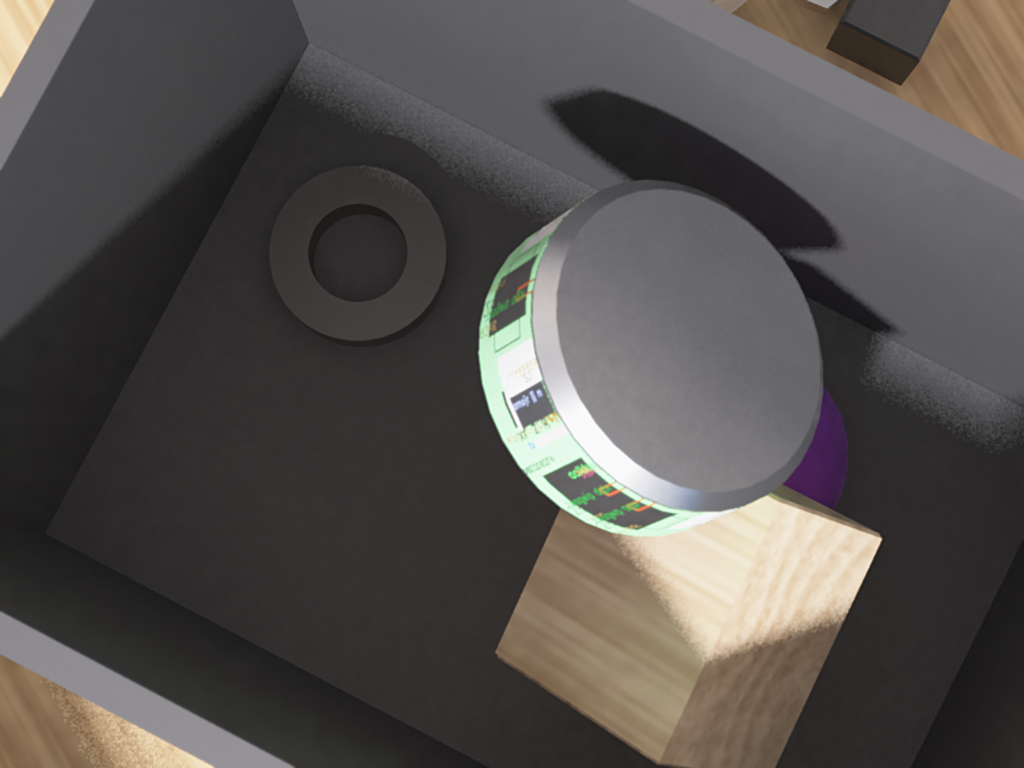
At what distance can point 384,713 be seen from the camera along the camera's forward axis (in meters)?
0.645

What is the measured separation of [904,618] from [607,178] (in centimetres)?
17.2

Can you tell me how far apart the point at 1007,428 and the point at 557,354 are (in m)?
0.245

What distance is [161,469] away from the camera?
0.657m

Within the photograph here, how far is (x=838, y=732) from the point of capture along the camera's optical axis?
648mm

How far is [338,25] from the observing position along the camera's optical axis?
622mm

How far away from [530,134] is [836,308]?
116 millimetres

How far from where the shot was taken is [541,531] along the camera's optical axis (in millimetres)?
655

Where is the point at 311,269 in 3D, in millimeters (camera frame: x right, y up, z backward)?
(-65, 37, -647)

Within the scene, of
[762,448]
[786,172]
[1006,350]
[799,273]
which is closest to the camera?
[762,448]

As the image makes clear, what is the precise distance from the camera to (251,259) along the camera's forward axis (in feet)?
2.177

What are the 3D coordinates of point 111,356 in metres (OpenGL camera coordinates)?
(-0.124, 0.009, -0.624)

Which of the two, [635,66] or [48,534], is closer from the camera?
[635,66]

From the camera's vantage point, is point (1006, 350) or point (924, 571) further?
point (924, 571)

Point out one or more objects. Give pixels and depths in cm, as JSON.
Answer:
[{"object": "block", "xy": [692, 626], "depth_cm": 51.9}, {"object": "can", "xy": [651, 360], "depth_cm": 47.9}]

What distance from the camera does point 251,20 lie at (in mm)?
586

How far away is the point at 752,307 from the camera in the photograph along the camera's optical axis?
499mm

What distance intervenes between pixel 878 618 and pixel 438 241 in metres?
0.188
